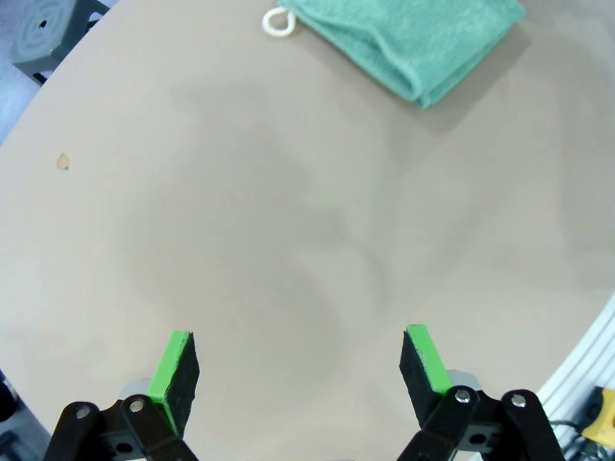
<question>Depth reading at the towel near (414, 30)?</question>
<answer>0.291 m</answer>
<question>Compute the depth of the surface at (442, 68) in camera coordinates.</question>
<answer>0.284 m</answer>
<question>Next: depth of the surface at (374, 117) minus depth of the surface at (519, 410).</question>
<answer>0.216 m</answer>
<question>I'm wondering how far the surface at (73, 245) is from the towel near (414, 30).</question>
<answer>0.377 m</answer>
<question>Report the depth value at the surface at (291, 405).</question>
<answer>0.298 m</answer>
